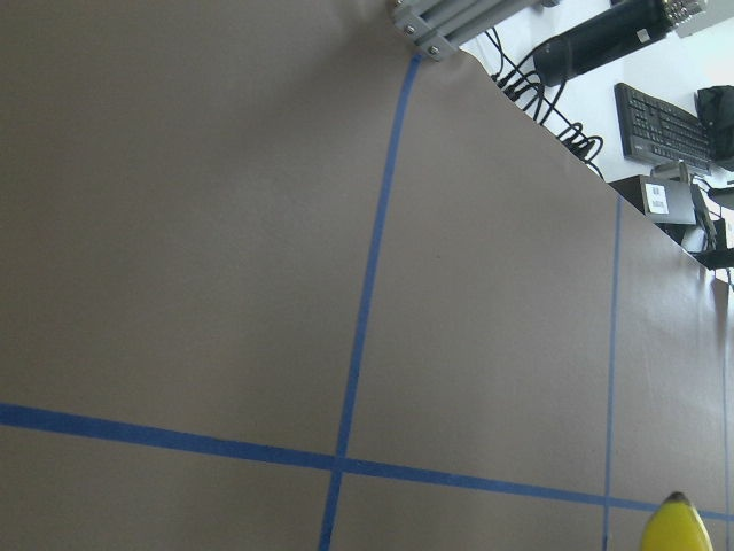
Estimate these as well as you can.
<question>Is it the case that the spot at pixel (126,240) lies farther from the camera than the spot at pixel (454,478)? Yes or no?</question>
<answer>no</answer>
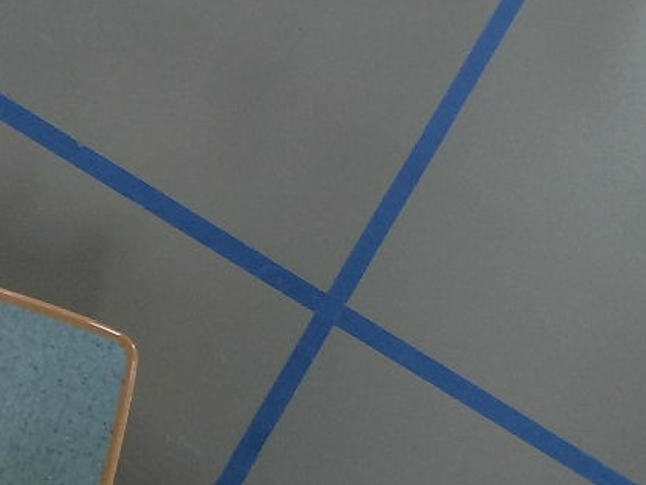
<question>Is it the case that the spot at pixel (455,167) lies farther from the camera than the spot at pixel (58,444)? Yes or no?</question>
<answer>yes</answer>
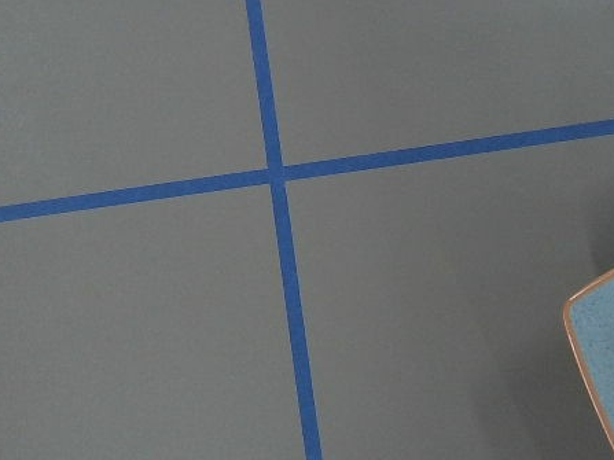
<question>Is it the case that the spot at pixel (345,429) lies farther from the camera than the spot at pixel (607,293)? Yes or no?</question>
<answer>yes</answer>
